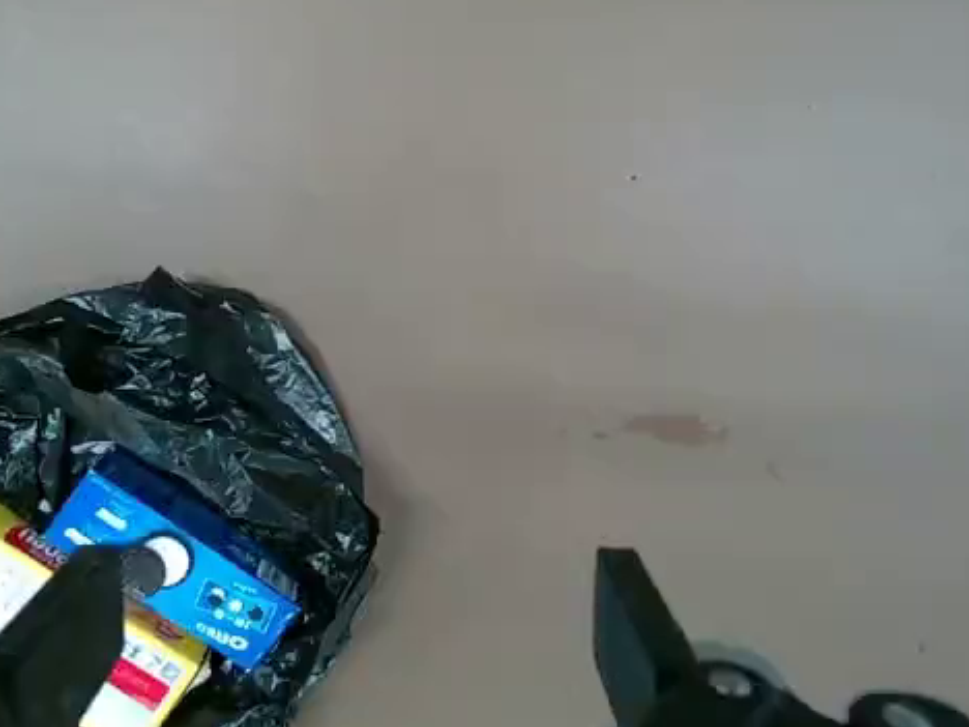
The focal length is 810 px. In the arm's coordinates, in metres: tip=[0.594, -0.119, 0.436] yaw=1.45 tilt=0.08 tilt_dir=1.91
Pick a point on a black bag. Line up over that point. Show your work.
Black bag: at (168, 369)
Going straight down, the gripper lands at: (364, 313)
Offset right in the picture ≈ -0.123 m
Offset up in the picture ≈ -0.026 m
Picture right, in the arm's axes = (cos(yaw), sin(yaw)) = (cos(1.45), sin(1.45)) = (0.121, 0.993)
Picture up, in the arm's axes = (-sin(yaw), cos(yaw)) = (-0.993, 0.121)
Move = offset right · picture right + offset up · picture up = -0.123 · (0.121, 0.993) + (-0.026) · (-0.993, 0.121) = (0.011, -0.125) m
New position = tip + move = (0.594, -0.119) + (0.011, -0.125) = (0.605, -0.244) m
Length of the move = √(0.011² + (-0.125)²) = 0.125 m
Lined up before the move (within 0.02 m)? 0.125 ≥ 0.02, so no
